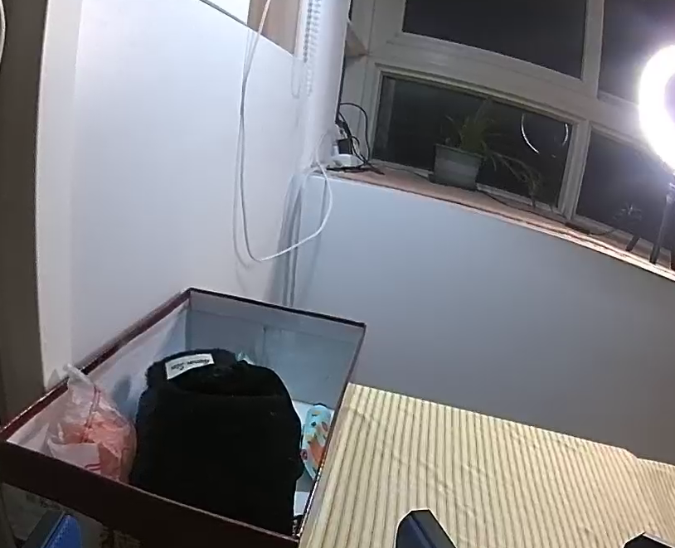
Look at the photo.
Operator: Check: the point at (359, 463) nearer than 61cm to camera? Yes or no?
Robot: yes
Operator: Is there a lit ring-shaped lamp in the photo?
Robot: Yes, at the right edge.
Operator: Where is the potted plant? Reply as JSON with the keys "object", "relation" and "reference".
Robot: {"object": "potted plant", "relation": "on", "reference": "windowsill"}
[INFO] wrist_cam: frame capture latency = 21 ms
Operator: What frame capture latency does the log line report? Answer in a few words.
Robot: 21 ms
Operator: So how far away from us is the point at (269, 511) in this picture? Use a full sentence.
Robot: From the viewpoint of this photo, the point at (269, 511) is 26.5cm away.
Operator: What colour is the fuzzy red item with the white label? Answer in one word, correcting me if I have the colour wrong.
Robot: Black
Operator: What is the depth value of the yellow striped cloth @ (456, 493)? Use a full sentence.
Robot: As far as I can tell, the yellow striped cloth @ (456, 493) is 40.9cm from the camera.
